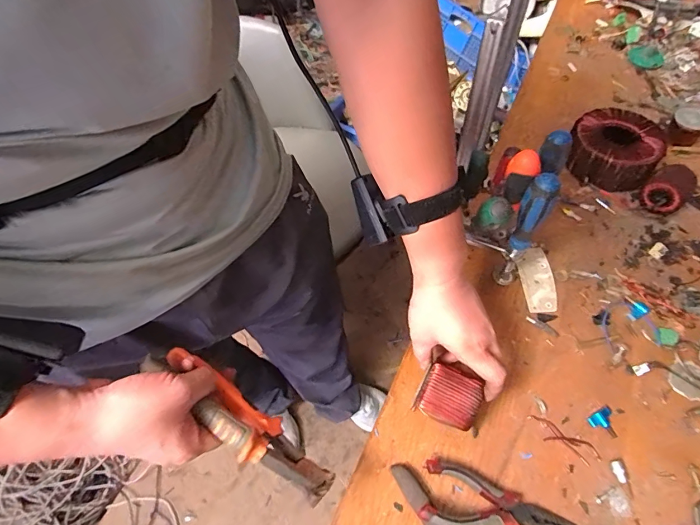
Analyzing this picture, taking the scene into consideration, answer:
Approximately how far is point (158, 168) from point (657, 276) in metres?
0.623

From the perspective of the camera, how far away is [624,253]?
0.560m

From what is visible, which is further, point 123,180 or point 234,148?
point 234,148

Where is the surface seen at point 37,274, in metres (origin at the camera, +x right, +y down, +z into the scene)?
(-0.246, 0.010, 0.341)

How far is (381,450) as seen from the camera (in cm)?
43.8

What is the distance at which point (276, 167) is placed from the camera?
49.1 cm

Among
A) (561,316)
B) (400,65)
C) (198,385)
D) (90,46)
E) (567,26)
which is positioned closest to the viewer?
(90,46)

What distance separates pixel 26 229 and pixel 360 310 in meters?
1.090

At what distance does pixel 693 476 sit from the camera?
398mm

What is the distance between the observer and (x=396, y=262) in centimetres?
140.6

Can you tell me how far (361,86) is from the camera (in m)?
0.299

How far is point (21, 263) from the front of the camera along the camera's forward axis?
0.328m

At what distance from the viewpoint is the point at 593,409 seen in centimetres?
44.3

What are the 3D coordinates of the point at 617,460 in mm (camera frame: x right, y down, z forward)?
(286, 211, 413)

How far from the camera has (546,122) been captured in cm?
72.8

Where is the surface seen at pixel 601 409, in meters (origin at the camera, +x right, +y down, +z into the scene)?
(0.287, 0.167, 0.441)

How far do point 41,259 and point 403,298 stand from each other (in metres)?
1.124

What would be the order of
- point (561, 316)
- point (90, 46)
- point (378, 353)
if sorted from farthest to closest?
point (378, 353) > point (561, 316) > point (90, 46)

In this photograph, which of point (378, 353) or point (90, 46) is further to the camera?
point (378, 353)

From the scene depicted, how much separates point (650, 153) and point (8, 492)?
163.8 centimetres

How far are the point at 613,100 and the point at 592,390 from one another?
1.884 ft

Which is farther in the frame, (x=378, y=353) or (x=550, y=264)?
(x=378, y=353)

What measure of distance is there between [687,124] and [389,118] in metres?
0.650
